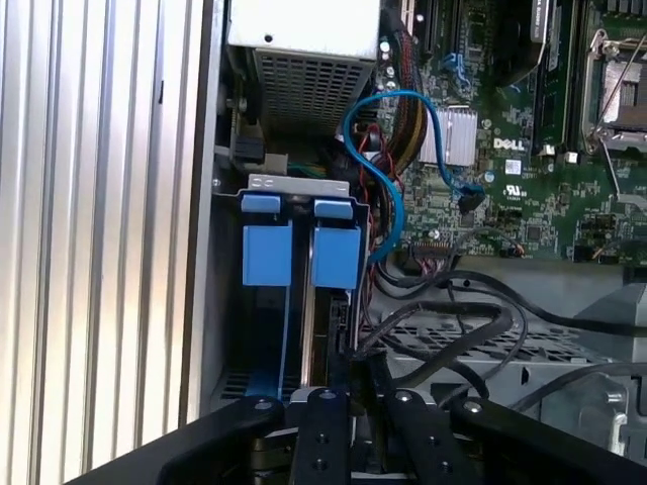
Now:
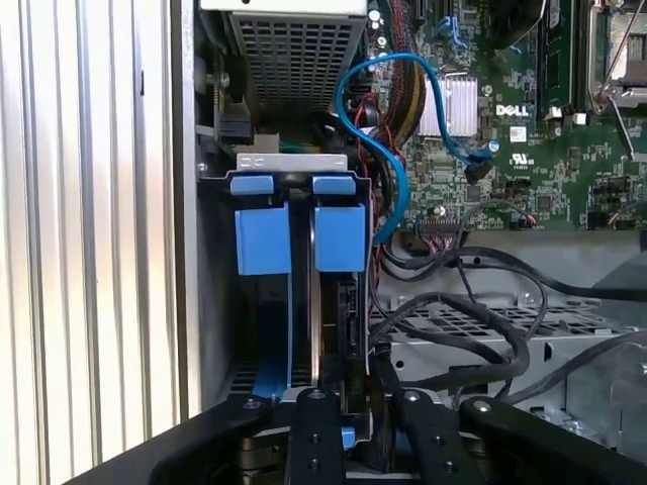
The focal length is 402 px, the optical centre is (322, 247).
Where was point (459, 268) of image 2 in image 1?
[448, 289]
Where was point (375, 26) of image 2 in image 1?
[385, 57]
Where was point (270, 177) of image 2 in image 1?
[278, 198]
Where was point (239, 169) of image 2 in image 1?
[250, 188]
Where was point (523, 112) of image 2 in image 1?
[519, 146]
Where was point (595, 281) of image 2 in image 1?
[577, 311]
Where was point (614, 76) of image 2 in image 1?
[606, 119]
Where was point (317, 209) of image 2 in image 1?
[317, 229]
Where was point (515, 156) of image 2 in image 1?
[508, 187]
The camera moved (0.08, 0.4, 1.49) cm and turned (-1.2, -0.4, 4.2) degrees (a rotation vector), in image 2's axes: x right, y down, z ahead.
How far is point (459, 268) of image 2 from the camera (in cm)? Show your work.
In image 1: (448, 289)
Lens distortion: small
Corrected for the turn = (448, 289) rotated by (1.2, 0.4, -4.2) degrees = (453, 271)
Shift in x = 453 - 459 = -6 px, too small to triangulate
Estimated depth ~ 30.7 cm
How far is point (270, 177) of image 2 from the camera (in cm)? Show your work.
In image 1: (278, 198)
Lens distortion: small
Corrected for the turn = (278, 198) rotated by (1.2, 0.4, -4.2) degrees = (277, 193)
Shift in y = 193 - 177 = 16 px
Pixels from centre = 193 - 247 = -54 px
Depth = (focal length * move down - pixels from centre * move ahead) / shift = (402 * 0.4 - (-54) * 1.49) / 16 = (160.8 - (-80.46)) / 16 = 241.26 / 16 = 15.1 cm
